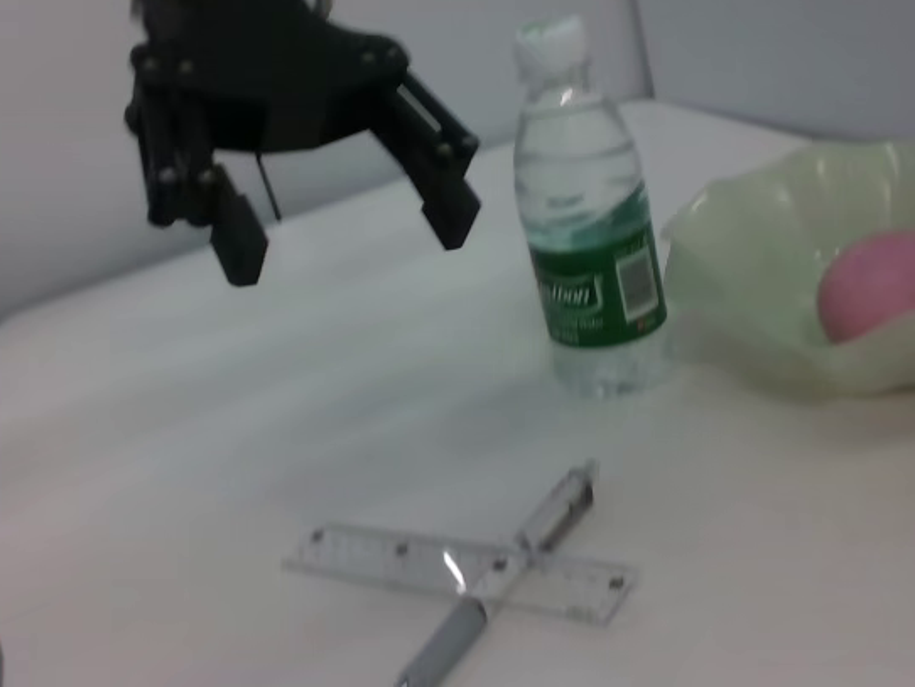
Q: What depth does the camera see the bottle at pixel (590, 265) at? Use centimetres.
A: 46
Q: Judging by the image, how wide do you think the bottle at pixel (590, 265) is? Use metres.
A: 0.06
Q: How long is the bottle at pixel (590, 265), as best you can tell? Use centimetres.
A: 18
